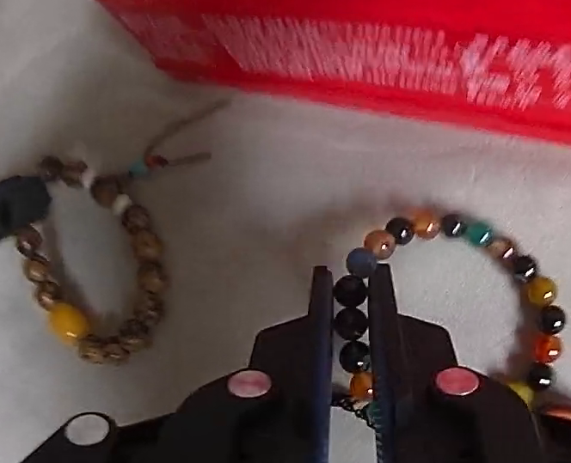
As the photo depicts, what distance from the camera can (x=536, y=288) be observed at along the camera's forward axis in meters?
0.13

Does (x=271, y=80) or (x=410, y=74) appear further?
(x=271, y=80)

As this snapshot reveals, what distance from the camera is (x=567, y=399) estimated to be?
0.392 ft

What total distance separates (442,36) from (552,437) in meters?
0.09

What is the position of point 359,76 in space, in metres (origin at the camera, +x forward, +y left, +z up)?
(0.153, -0.022, 0.046)

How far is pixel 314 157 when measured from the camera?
0.18m

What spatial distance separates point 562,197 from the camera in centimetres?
13.6

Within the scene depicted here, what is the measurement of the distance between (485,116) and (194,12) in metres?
0.10

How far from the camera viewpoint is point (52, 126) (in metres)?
0.25

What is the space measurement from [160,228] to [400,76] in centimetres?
10.6

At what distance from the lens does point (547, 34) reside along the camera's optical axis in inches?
3.89

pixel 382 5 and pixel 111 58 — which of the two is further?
pixel 111 58

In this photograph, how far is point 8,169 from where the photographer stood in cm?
25.9

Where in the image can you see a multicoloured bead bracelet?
(490, 241)

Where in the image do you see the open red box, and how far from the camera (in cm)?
(479, 68), 12.2 cm

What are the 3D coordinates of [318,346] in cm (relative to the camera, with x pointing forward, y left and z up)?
(9.0, -0.5, -2.0)

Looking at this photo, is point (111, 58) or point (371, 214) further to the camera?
point (111, 58)

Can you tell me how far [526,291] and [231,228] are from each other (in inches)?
3.87

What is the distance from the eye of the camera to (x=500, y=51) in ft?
0.37
